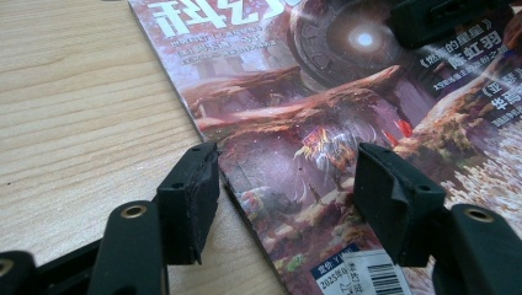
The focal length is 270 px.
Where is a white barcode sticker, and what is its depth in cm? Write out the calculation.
Location: (376, 277)
Opposite edges: (347, 272), (401, 272)
Size in the image = 401 − 347 = 54 px
Actual size ≈ 1.7 cm
Distance = focal length × actual size ÷ size in the image = 270 × 1.7 ÷ 54 = 8.5 cm
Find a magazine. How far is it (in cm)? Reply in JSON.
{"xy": [299, 82], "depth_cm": 14.2}
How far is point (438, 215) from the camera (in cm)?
6.5
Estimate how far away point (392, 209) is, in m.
0.07
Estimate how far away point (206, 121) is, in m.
0.12
